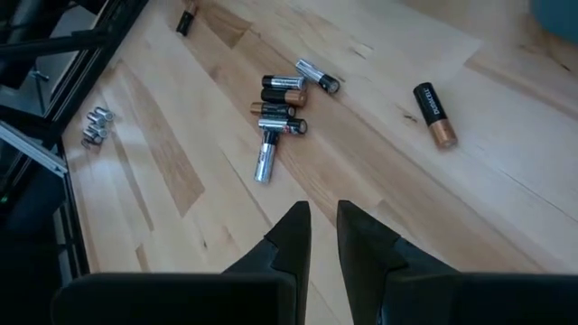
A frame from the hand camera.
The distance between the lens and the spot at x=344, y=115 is 254 millimetres.
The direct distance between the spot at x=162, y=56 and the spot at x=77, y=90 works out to 245 millimetres.
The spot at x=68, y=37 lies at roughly 501 millimetres from the camera.
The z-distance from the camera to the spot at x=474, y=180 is 191 millimetres.
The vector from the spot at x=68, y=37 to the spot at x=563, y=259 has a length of 695 millimetres.
